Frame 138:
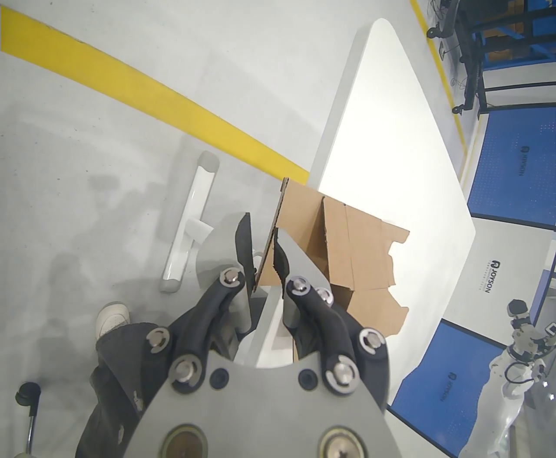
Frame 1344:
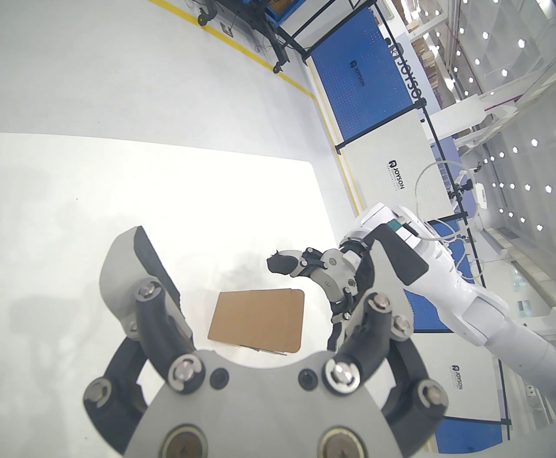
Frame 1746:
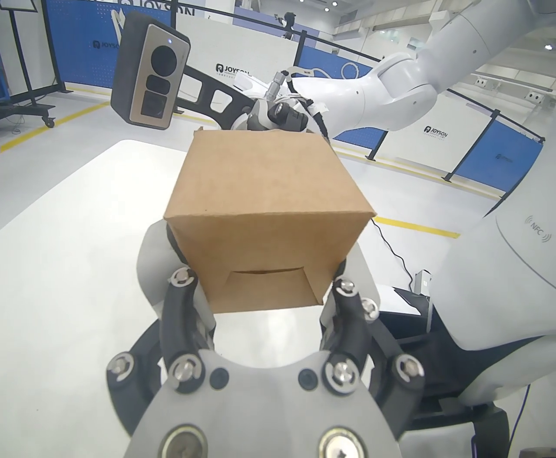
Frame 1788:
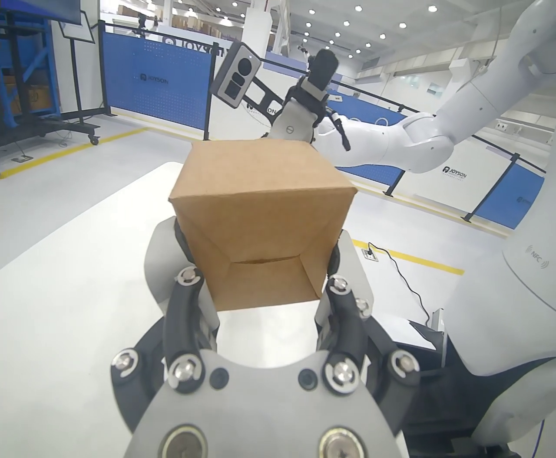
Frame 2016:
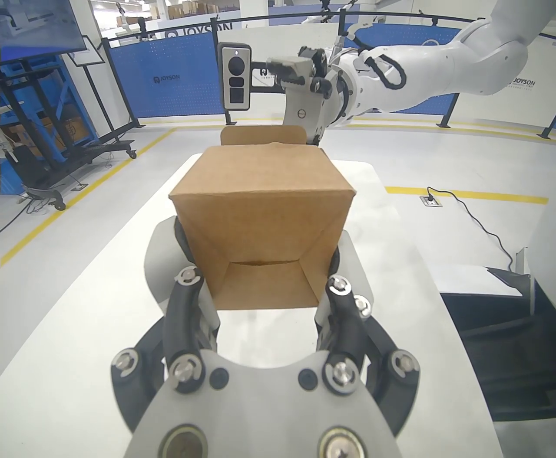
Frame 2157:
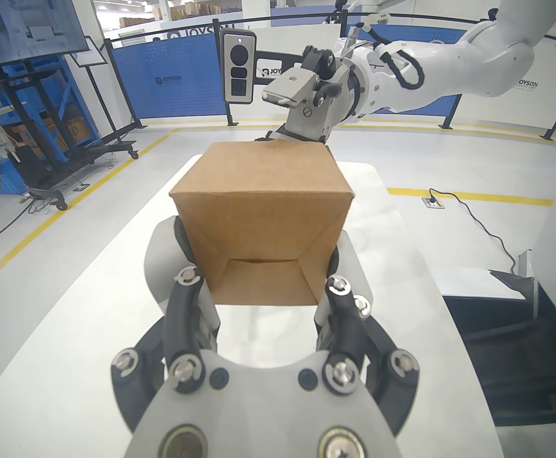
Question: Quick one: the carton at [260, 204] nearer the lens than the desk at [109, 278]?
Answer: yes

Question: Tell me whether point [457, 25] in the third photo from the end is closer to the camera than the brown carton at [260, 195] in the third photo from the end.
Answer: no

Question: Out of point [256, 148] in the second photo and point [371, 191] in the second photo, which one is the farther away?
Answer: point [371, 191] in the second photo

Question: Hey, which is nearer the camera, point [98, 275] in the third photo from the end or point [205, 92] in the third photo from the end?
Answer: point [98, 275] in the third photo from the end

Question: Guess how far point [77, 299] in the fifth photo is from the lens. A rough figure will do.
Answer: roughly 12 in

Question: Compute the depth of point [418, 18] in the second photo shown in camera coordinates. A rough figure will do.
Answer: roughly 120 in

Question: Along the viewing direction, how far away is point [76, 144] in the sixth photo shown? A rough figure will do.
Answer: roughly 81 in

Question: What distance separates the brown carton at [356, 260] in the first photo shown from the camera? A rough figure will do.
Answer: roughly 7 in

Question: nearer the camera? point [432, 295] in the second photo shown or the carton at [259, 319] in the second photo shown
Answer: the carton at [259, 319] in the second photo shown

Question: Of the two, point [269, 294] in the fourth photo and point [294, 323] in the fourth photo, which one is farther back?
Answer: point [294, 323] in the fourth photo

